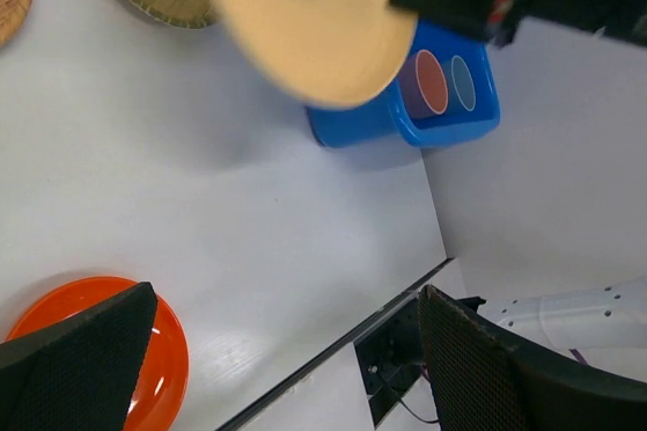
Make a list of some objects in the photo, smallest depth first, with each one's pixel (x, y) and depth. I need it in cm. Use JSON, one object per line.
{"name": "blue plastic bin", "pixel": [386, 115], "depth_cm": 51.4}
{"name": "pink cup", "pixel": [421, 79], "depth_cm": 60.2}
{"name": "blue cup", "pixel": [460, 80], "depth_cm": 68.7}

